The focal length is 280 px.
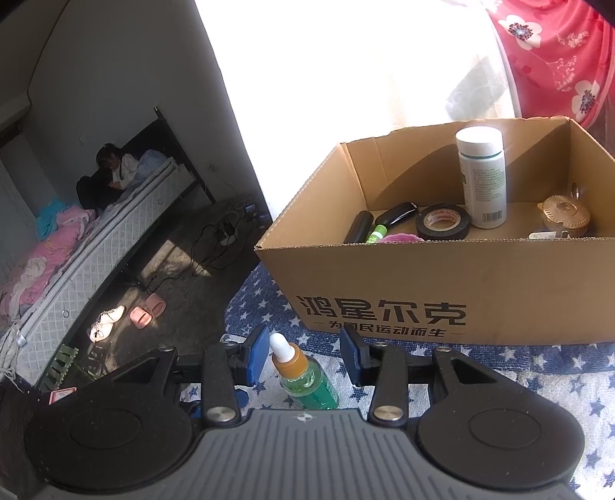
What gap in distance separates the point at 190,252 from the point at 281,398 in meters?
1.755

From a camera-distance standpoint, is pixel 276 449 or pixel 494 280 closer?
pixel 276 449

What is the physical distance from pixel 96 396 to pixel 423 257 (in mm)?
165

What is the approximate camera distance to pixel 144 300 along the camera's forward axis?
1.546 metres

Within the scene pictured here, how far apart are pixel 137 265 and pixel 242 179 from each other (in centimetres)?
103.1

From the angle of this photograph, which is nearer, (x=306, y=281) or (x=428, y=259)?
(x=428, y=259)

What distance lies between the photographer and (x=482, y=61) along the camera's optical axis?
696 mm

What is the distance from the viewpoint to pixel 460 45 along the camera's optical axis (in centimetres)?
68.6

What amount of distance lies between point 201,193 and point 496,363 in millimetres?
2404

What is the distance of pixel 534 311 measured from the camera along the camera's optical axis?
14.3 centimetres

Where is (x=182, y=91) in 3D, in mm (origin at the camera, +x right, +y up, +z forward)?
(-898, 1247, 1699)

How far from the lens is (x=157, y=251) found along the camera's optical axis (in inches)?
80.56

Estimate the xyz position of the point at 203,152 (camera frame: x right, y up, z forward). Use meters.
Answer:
(-0.783, 0.841, 2.015)

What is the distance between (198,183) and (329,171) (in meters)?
2.113

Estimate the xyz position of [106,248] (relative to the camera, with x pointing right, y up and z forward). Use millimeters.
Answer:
(-1218, 78, 1454)

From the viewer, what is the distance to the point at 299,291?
0.236 metres

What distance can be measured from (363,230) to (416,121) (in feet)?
2.507

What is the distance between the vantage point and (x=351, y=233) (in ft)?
1.121

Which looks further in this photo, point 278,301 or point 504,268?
point 278,301

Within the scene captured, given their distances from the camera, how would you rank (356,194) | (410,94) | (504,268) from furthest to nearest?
(410,94)
(356,194)
(504,268)

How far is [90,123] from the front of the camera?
1.989m

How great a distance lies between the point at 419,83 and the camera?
2.614ft

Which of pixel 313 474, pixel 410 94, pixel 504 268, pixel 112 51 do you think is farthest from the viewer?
pixel 112 51
